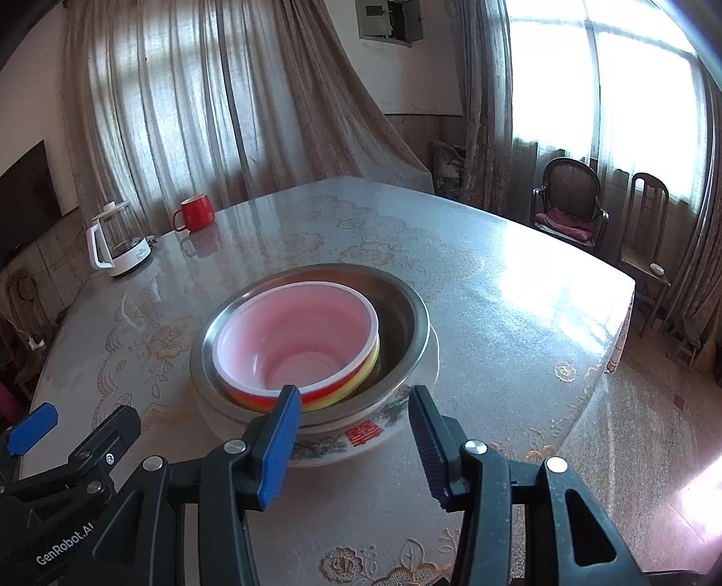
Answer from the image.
> Looking at this photo, what's the depth of the spot at pixel (558,402)?
[1] 189 mm [2] 278 mm
1
> Which one is more in the foreground, the spot at pixel (468,384) or the spot at pixel (496,199)?
[1] the spot at pixel (468,384) [2] the spot at pixel (496,199)
1
> Compute the depth of the spot at pixel (127,445) in camera coordinates.
[1] 76 mm [2] 108 mm [3] 156 mm
1
> Estimate how far from the lens the spot at pixel (185,151) is.
[1] 1366 mm [2] 2692 mm
1
> farther from camera: the spot at pixel (395,224) or the spot at pixel (126,328)?
[1] the spot at pixel (126,328) [2] the spot at pixel (395,224)
2
> In three-dimensional space, how far apart are the spot at pixel (558,402) and the spot at pixel (126,328)?
[1] 551 mm [2] 1112 mm
1
